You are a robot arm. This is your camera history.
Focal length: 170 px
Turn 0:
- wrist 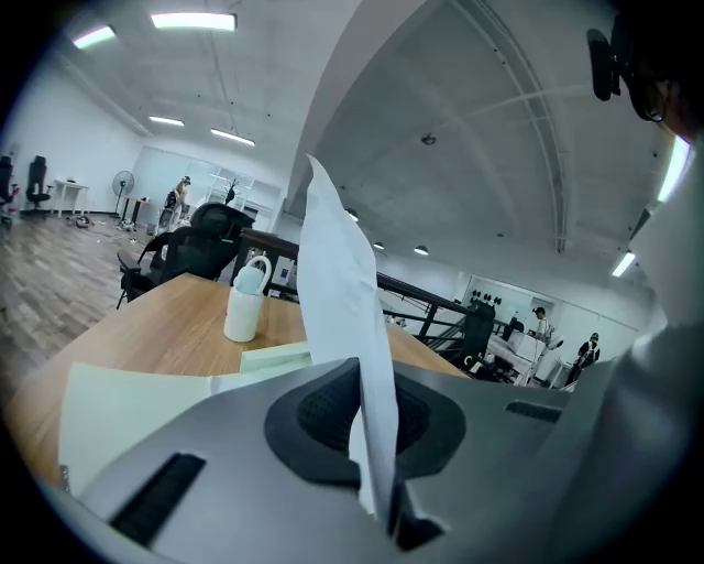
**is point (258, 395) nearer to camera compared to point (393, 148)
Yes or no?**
yes

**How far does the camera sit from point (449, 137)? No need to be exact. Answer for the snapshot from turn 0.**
179 centimeters

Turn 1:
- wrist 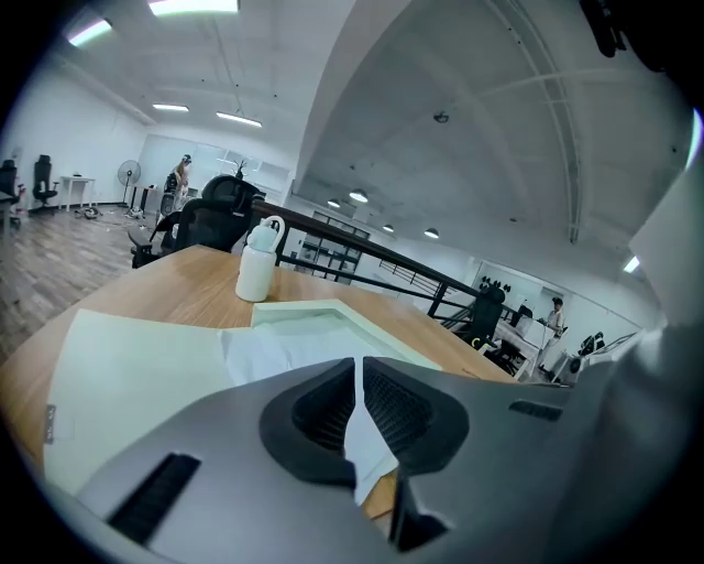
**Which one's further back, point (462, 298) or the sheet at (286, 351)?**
point (462, 298)

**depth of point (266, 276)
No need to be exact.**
38 centimeters

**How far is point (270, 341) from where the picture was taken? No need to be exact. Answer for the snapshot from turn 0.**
42 centimeters

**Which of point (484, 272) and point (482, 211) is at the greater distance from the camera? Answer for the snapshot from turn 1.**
point (484, 272)

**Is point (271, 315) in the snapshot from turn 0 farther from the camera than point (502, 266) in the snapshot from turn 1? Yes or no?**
no

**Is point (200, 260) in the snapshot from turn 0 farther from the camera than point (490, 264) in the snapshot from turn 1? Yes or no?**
no

